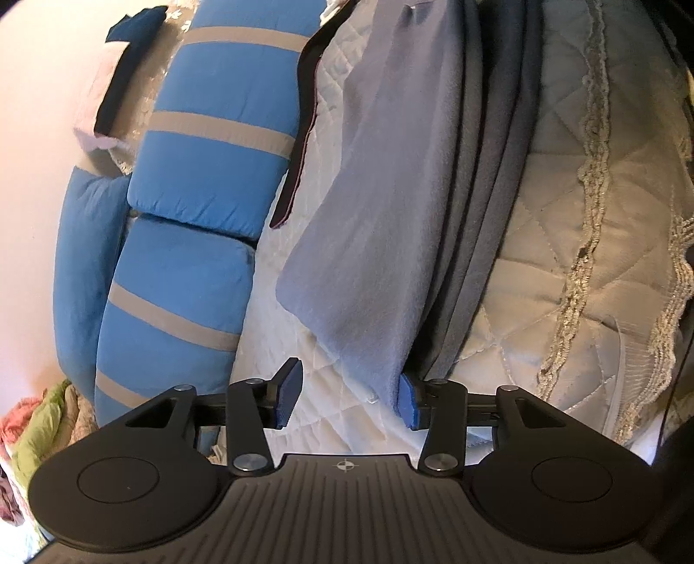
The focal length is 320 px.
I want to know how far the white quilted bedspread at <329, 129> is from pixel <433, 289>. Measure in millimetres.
376 millimetres
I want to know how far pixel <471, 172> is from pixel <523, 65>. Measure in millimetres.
81 millimetres
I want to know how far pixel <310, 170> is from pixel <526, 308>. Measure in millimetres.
405 millimetres
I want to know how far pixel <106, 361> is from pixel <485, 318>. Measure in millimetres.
756 millimetres
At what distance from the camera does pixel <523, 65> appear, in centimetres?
12.6 centimetres
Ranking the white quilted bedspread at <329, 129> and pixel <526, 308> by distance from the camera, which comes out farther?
the white quilted bedspread at <329, 129>
